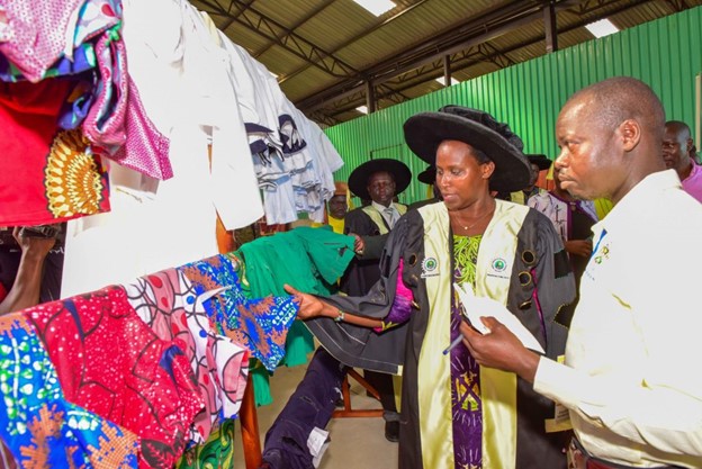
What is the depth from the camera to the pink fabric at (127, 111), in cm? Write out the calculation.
Edge pixels: (102, 34), (167, 179)
Actual size across the view ≈ 24.7 cm
Size in pixels = sqrt((167 - 102)^2 + (179 - 34)^2) = 159 px
Focal length ≈ 410 px
Distance from the camera = focal length * actual size / size in pixels = 410 * 24.7 / 159 = 63.7 cm
